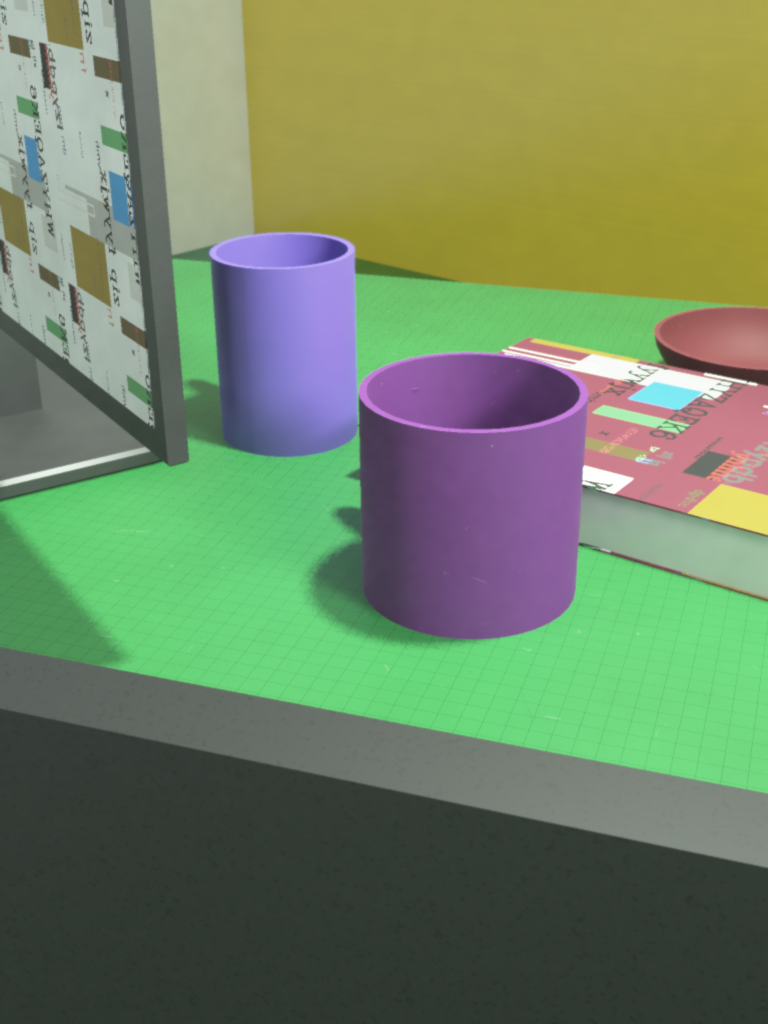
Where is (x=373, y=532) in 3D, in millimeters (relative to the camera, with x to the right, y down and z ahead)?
(-4, 8, 487)

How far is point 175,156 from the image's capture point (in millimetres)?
4605

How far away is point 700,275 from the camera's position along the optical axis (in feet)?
12.230

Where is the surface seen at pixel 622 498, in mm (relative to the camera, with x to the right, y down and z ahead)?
(100, -6, 530)

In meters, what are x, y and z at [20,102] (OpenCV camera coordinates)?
(-0.137, -0.154, 0.473)

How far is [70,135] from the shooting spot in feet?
1.432

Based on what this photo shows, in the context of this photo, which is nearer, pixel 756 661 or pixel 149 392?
pixel 149 392

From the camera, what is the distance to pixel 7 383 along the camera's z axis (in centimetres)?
66.2

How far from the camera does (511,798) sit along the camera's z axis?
0.746 ft

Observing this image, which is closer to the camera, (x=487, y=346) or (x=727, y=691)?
(x=727, y=691)

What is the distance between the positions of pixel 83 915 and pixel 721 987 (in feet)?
0.441

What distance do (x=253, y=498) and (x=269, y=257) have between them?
0.144 meters

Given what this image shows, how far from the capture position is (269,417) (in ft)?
2.073

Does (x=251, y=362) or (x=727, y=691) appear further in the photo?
(x=251, y=362)

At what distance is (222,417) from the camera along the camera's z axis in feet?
2.158

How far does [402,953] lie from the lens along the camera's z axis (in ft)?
0.810

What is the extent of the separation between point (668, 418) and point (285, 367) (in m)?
0.187

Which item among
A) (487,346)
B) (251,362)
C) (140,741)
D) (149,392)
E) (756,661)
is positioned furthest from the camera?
(487,346)

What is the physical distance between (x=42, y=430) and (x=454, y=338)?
282mm

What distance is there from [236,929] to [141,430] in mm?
230

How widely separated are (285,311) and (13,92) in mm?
171

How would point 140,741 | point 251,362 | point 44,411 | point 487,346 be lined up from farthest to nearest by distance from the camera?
point 487,346 → point 44,411 → point 251,362 → point 140,741

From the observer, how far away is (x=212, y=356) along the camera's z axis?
0.782 m
